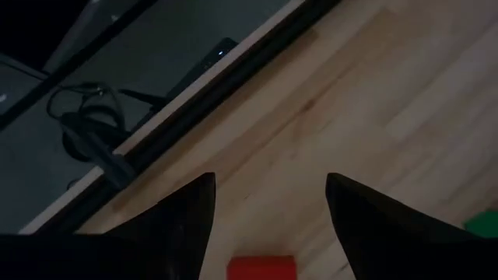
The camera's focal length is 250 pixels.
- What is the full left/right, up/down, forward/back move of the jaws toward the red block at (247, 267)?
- Left 13 millimetres, down 123 millimetres and forward 72 millimetres
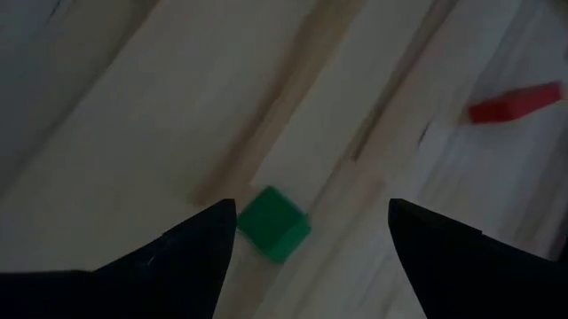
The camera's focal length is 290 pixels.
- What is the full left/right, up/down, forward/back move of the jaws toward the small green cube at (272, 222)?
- Left 18 millimetres, down 38 millimetres and forward 50 millimetres
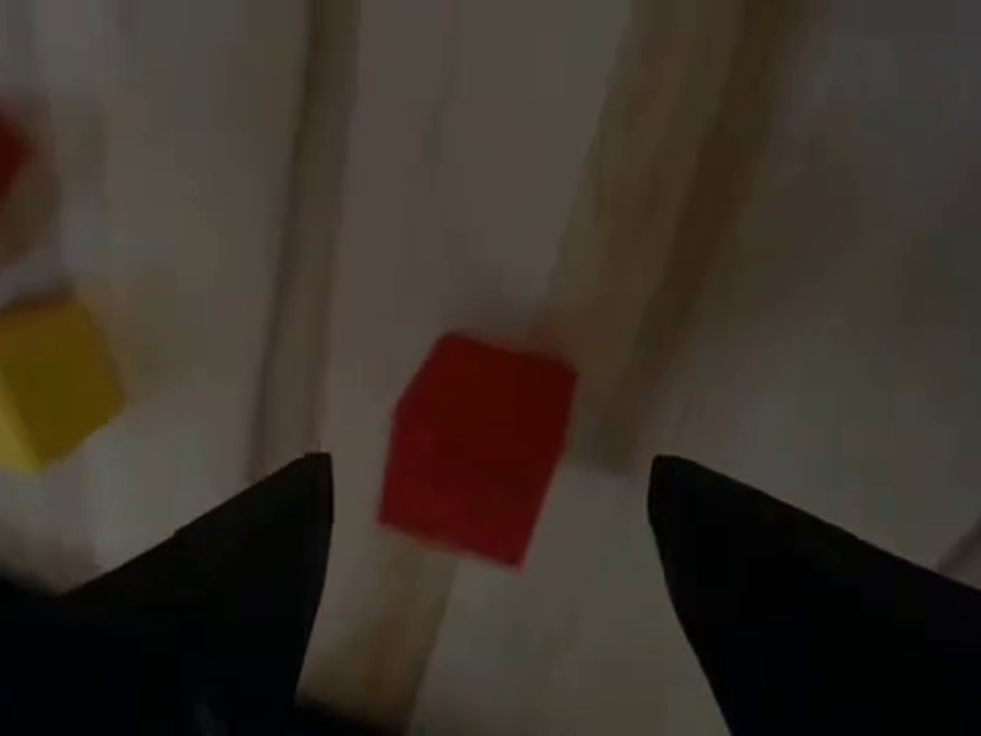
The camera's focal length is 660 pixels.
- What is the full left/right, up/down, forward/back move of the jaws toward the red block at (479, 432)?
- Left 3 millimetres, up 5 millimetres and forward 11 millimetres
